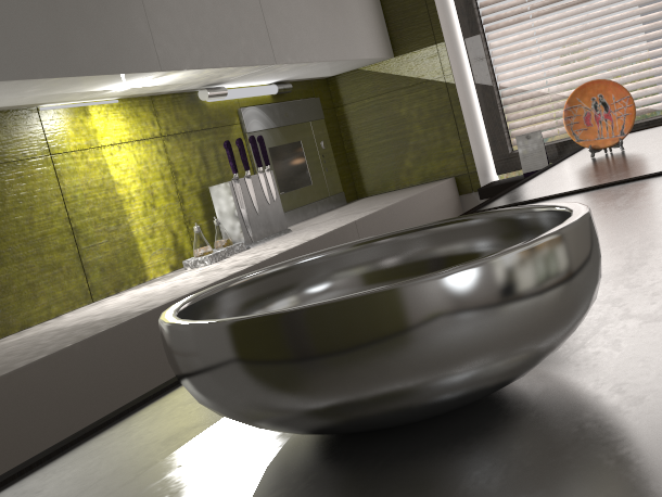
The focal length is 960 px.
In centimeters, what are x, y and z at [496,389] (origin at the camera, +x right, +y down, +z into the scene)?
(10, 9, 60)

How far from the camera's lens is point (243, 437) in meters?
0.71

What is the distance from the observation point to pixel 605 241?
3.75ft

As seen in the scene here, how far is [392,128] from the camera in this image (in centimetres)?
411

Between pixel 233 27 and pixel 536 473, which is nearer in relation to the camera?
pixel 536 473

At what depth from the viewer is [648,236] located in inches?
43.4

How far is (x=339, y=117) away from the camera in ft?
13.8

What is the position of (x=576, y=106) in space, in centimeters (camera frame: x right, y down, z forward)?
(64, -37, 251)

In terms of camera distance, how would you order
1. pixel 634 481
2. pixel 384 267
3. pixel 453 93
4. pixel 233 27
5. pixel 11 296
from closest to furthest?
1. pixel 634 481
2. pixel 384 267
3. pixel 11 296
4. pixel 233 27
5. pixel 453 93

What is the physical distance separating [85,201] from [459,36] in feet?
6.81

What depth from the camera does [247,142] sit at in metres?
3.48

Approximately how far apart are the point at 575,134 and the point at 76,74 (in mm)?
1259

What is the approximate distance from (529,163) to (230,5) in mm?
1534

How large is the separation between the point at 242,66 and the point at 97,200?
60 cm

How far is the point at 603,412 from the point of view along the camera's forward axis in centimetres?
56

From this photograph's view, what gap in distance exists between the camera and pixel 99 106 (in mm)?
2791

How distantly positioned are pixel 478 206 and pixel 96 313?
38.5 inches

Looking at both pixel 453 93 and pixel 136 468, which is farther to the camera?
pixel 453 93

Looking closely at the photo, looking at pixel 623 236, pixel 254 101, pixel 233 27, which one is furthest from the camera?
pixel 254 101

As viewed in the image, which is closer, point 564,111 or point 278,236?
point 564,111

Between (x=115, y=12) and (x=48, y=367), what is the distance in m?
1.00

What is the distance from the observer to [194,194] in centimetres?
314

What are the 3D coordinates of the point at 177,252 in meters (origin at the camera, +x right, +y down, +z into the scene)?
(-0.48, 0.01, 2.99)
